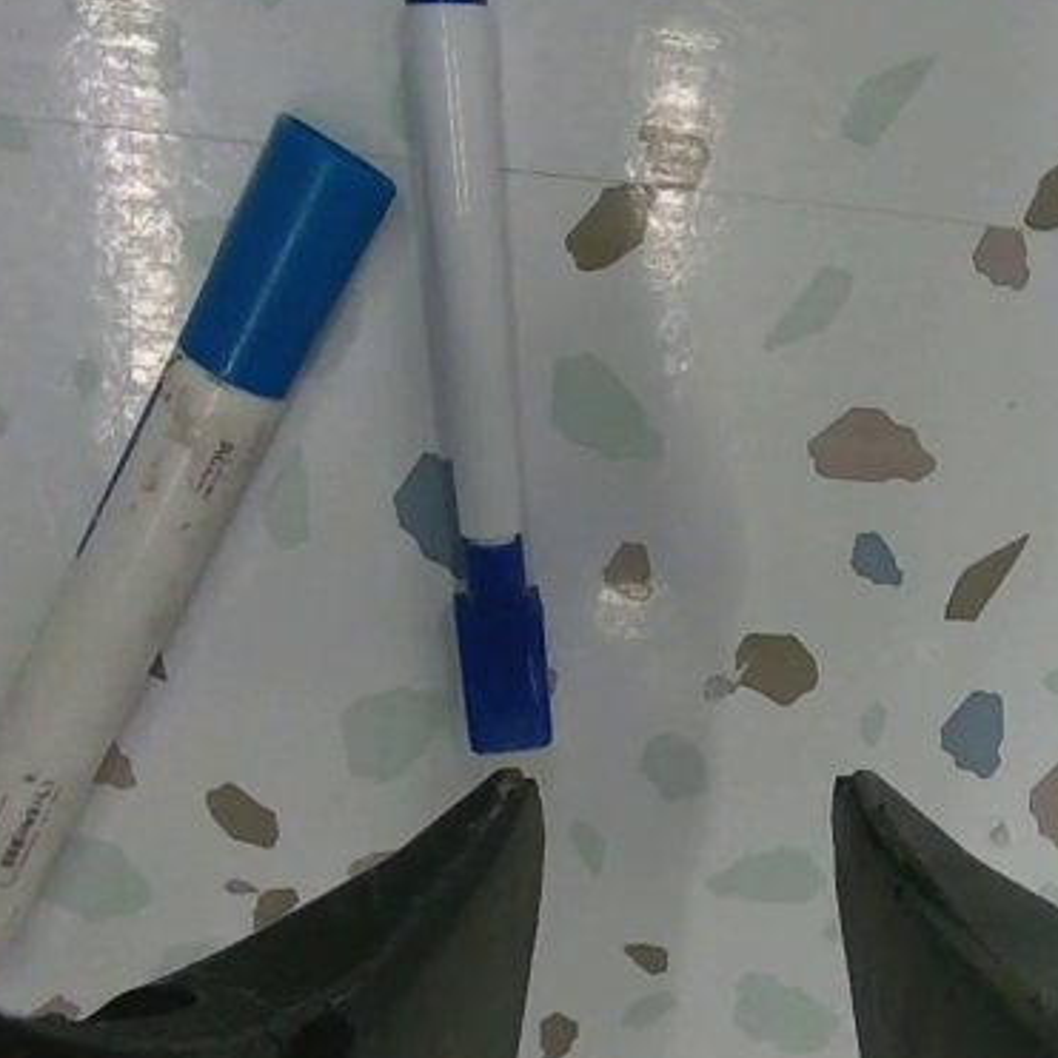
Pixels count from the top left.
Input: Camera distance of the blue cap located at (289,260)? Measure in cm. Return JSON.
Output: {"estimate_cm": 13.5}
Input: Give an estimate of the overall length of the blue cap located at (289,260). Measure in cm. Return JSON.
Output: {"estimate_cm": 3.2}
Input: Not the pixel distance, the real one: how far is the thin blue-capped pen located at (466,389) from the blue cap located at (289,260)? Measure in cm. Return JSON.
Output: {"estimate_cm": 2.8}
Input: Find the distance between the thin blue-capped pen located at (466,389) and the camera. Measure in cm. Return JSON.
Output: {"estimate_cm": 15.4}
